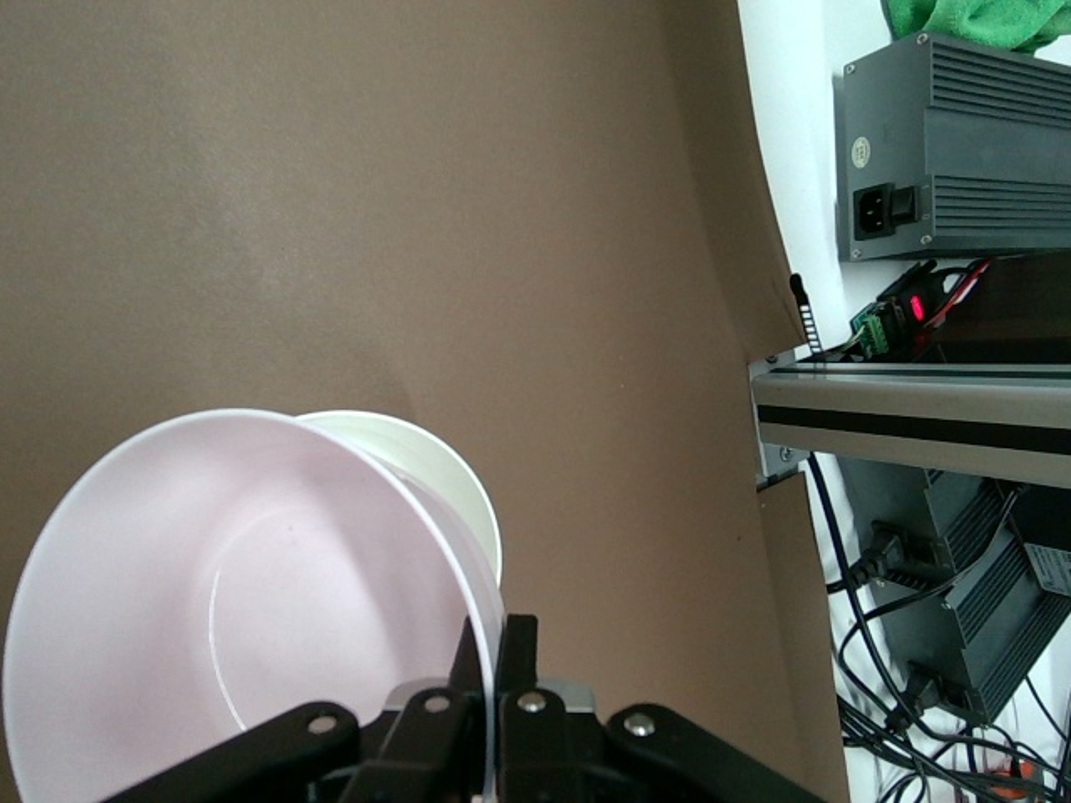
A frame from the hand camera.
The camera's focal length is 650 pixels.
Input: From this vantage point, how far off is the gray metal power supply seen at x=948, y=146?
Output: 14.5 in
